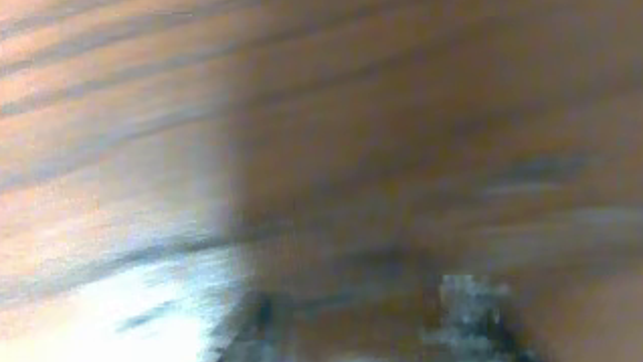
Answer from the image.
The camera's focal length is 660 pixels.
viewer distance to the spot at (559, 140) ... 3.7 inches
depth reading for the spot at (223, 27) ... 3.8 inches
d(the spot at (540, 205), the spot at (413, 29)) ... 1.3 inches
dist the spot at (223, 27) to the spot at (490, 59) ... 1.6 inches
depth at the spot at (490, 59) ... 3.7 inches
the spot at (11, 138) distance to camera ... 4.2 inches
